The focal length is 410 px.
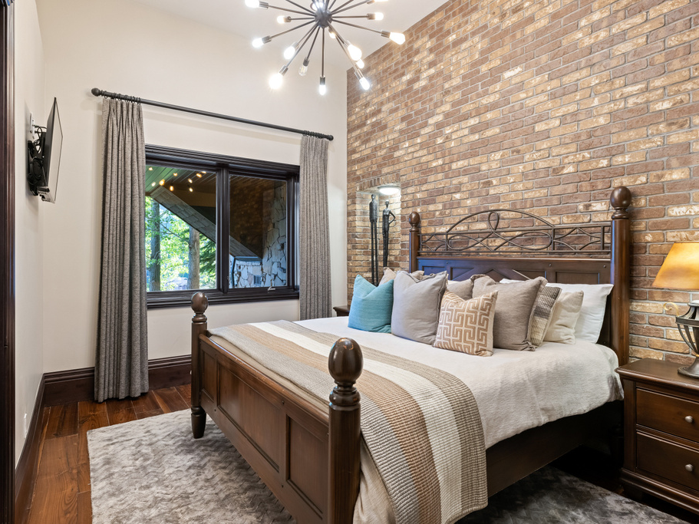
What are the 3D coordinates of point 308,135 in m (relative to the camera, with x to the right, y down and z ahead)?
(-0.44, -1.39, 4.52)

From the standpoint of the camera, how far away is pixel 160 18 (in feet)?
12.3

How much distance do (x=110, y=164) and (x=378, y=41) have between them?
2.81m

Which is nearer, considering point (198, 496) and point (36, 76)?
point (198, 496)

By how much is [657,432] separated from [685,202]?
120 cm

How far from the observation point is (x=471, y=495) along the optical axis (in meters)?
1.52

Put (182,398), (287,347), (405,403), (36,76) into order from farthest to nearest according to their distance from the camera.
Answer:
(182,398), (36,76), (287,347), (405,403)

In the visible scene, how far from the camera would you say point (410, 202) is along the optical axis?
158 inches

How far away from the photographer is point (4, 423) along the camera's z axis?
1.64 m

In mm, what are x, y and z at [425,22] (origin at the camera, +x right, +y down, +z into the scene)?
(712, -2237, 3809)

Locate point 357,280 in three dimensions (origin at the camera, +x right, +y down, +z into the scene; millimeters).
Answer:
(60, 139, 3089)

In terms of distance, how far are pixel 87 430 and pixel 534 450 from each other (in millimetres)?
2834

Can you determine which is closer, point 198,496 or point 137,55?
point 198,496

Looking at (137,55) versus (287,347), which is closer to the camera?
(287,347)

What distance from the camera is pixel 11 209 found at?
1759 mm

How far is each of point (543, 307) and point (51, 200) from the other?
3.12m

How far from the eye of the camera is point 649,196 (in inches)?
90.7

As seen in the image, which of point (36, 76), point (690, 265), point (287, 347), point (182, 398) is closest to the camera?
point (690, 265)

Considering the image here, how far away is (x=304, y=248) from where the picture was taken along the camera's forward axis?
14.6ft

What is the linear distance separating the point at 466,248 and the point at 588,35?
166cm

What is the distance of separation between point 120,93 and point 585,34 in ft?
11.9

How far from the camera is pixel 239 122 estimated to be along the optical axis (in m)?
4.13

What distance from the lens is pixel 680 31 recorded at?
2.18 meters
